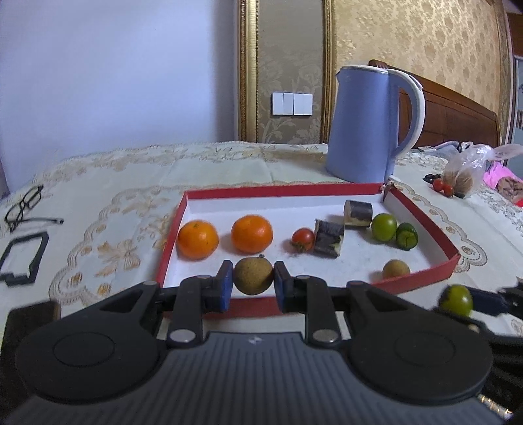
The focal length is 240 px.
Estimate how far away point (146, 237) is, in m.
0.29
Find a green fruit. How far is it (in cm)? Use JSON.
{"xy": [384, 225], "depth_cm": 27.1}
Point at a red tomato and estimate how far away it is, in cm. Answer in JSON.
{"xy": [302, 239], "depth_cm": 25.8}
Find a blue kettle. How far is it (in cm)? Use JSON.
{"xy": [363, 148], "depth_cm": 42.0}
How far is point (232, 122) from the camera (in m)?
0.98
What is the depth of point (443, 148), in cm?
106.0
